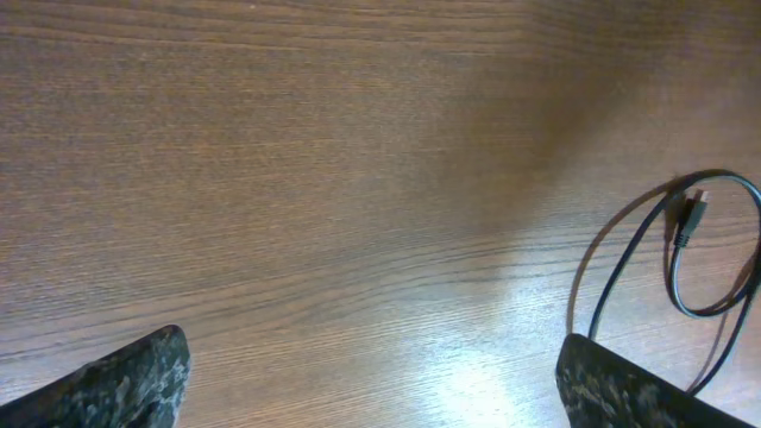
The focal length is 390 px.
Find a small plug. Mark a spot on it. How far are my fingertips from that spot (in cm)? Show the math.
Where the fingertips would meet: at (377, 351), depth ≈ 9.5 cm
Small plug: at (696, 203), depth ≈ 33.1 cm
Forward = object depth − fingertip depth = 33.1 − 9.5 = 23.6 cm
Right of the fingertips ≈ 27.4 cm
Down from the fingertips ≈ -4.3 cm
Distance = √(forward² + right² + down²) = √(23.6² + 27.4² + (-4.3)²) = 36.4 cm
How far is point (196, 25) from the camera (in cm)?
20.6
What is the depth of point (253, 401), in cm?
25.1
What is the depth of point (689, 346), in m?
0.378
